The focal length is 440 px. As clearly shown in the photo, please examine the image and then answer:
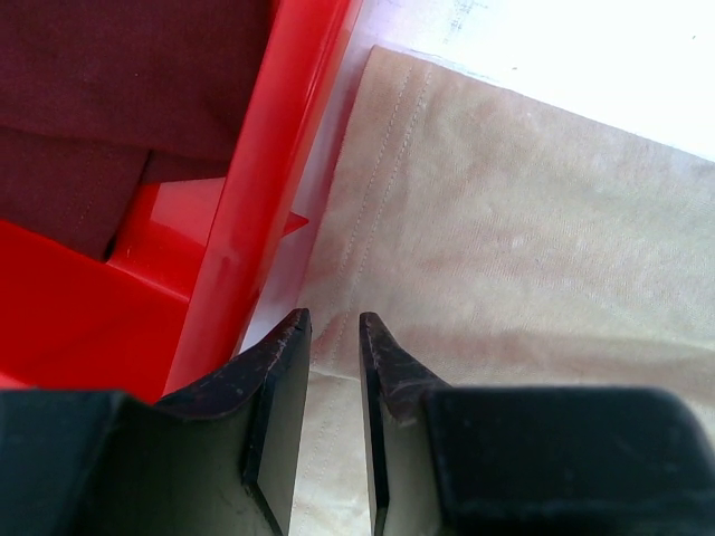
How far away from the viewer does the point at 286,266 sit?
18.4cm

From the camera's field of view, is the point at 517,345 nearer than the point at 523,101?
No

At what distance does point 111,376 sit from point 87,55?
11.4 cm

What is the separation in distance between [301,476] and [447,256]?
12.2cm

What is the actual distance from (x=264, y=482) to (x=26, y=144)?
172mm

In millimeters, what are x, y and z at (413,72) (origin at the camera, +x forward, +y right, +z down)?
(155, 23, -71)

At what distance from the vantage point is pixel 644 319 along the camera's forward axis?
16.0 centimetres

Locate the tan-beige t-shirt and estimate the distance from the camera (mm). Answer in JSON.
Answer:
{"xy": [504, 222], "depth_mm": 162}

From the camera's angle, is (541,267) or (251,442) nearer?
(251,442)

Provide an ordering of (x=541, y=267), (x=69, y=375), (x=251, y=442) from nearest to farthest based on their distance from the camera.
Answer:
1. (x=251, y=442)
2. (x=69, y=375)
3. (x=541, y=267)

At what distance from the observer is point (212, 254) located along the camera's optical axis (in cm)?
10.5

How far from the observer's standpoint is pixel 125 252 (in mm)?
193

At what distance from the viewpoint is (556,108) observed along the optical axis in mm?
149

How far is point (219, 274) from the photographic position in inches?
4.18

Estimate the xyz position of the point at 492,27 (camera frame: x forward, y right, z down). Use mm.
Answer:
(148, 49, -83)

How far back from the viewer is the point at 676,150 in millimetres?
145

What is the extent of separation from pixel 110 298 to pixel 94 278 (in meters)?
0.01

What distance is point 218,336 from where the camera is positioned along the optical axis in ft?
0.37
